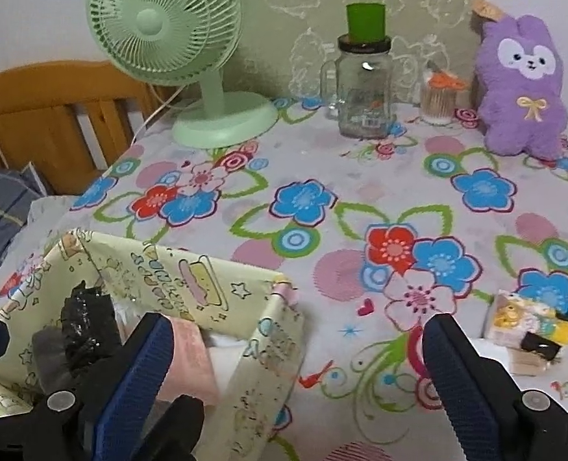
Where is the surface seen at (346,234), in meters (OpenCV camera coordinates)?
(0.065, 0.004, 0.411)

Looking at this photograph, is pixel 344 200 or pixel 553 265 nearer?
pixel 553 265

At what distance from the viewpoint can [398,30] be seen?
0.563 metres

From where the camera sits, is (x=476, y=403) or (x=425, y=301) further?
(x=425, y=301)

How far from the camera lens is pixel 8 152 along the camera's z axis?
98.0cm

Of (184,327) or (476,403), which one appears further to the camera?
(184,327)

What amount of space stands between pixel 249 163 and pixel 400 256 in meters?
0.254

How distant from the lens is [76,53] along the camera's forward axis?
735mm

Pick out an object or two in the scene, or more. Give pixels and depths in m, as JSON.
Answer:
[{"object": "pink packet", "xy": [193, 354], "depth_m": 0.261}, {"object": "pale yellow cartoon-print storage box", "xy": [261, 367], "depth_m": 0.215}, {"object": "purple plush rabbit", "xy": [524, 82], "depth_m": 0.443}, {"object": "green desk fan", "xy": [171, 17], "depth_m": 0.411}]

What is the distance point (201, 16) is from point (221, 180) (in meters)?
0.211

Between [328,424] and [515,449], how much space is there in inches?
8.82

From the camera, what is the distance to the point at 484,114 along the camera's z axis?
0.498 m

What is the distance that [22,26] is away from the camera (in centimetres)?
71.2

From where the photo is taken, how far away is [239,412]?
0.627ft

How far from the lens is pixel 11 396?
19.5cm

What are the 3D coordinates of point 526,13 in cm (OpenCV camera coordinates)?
(37.5, -33.6, 47.0)

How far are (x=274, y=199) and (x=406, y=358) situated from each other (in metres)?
0.248

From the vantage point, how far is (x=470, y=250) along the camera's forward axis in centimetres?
37.1
